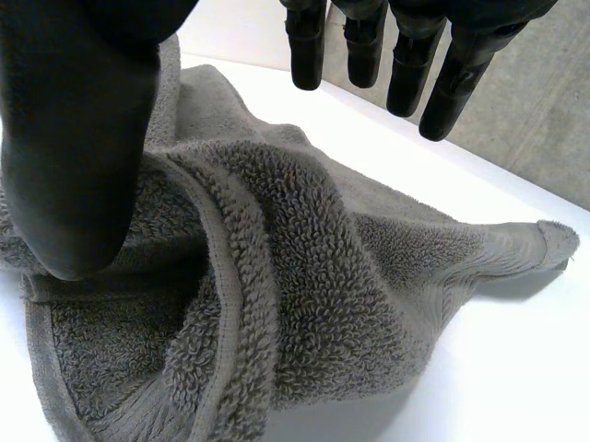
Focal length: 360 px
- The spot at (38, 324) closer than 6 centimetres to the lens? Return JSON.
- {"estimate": false}
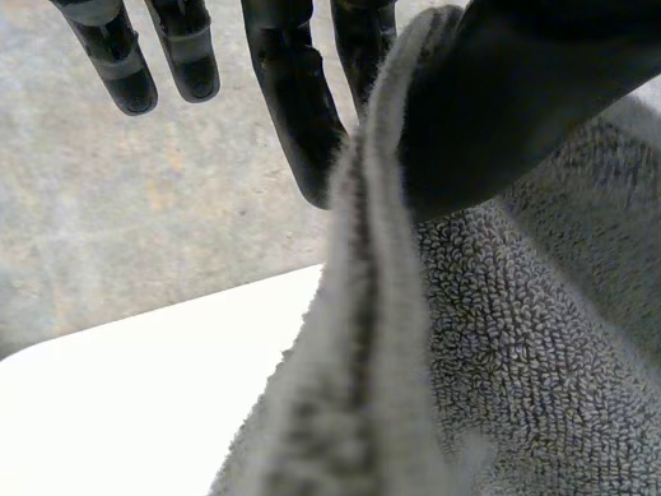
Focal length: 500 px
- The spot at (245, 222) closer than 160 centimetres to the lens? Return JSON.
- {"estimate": true}
